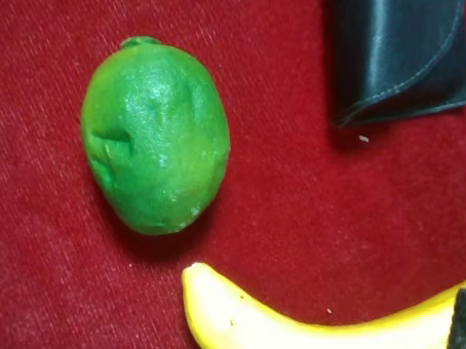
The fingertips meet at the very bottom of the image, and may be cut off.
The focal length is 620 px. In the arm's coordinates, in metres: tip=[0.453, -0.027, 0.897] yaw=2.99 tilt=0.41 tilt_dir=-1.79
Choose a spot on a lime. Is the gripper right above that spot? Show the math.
Lime: pixel (157, 137)
Spot straight below the gripper: (187, 254)
Offset right in the picture ≈ -0.013 m
Offset up in the picture ≈ 0.052 m
Picture right, in the arm's axes = (cos(yaw), sin(yaw)) = (cos(2.99), sin(2.99)) = (-0.989, 0.151)
Picture up, in the arm's axes = (-sin(yaw), cos(yaw)) = (-0.151, -0.989)
Move = offset right * picture right + offset up * picture up = -0.013 * (-0.989, 0.151) + 0.052 * (-0.151, -0.989) = (0.005, -0.053) m
New position = tip + move = (0.453, -0.027) + (0.005, -0.053) = (0.458, -0.080) m
Distance to move = sqrt(0.005^2 + (-0.053)^2) = 0.053 m
Lined up (within 0.02 m)? 0.053 >= 0.02, so no
